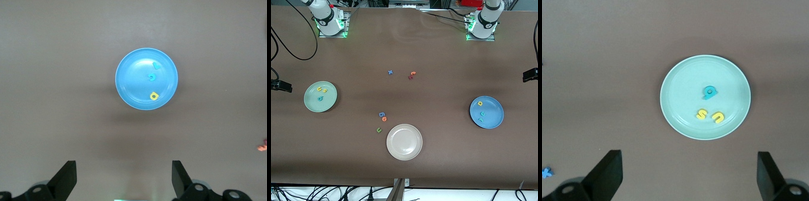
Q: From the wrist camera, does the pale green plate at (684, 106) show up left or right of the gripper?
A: left
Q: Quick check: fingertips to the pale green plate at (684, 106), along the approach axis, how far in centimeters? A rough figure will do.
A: 36 cm
